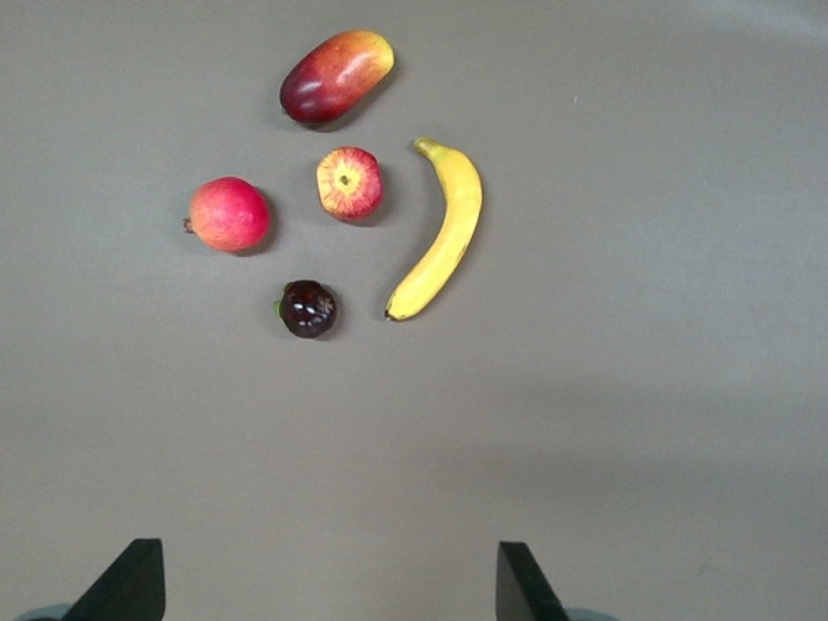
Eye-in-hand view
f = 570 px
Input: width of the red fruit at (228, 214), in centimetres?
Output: I'd estimate 7.9 cm.
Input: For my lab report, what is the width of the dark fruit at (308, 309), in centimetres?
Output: Around 5.9 cm across.
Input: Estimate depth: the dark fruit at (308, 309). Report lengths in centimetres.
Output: It's roughly 57.7 cm from the lens.
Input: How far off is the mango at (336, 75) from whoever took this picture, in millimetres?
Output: Depth: 547 mm.
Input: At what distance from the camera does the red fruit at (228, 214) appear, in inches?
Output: Estimated at 21.9 in.
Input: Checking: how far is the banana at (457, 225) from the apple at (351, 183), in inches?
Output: Just about 4.5 in.
